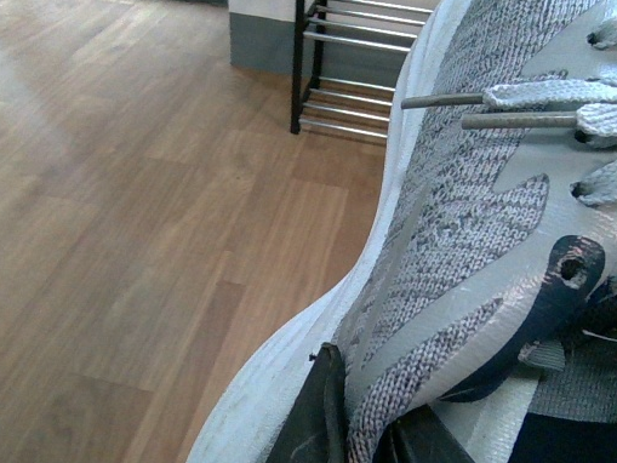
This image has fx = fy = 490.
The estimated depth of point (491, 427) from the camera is 3.7 inches.
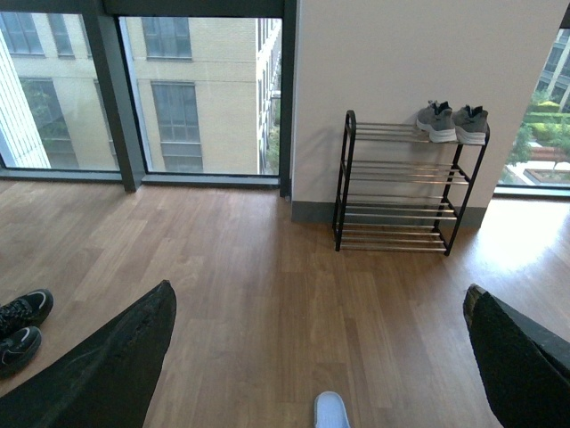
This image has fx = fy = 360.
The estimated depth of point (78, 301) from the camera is 41.9 inches.
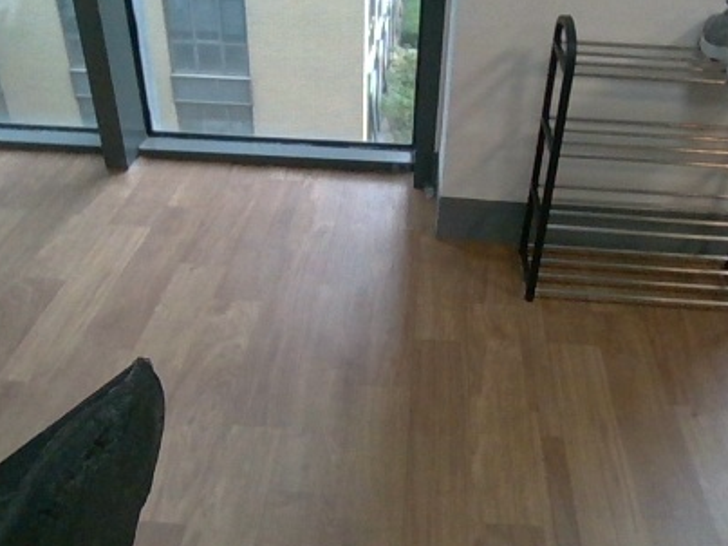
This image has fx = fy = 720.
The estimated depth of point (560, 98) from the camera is 45.6 inches.
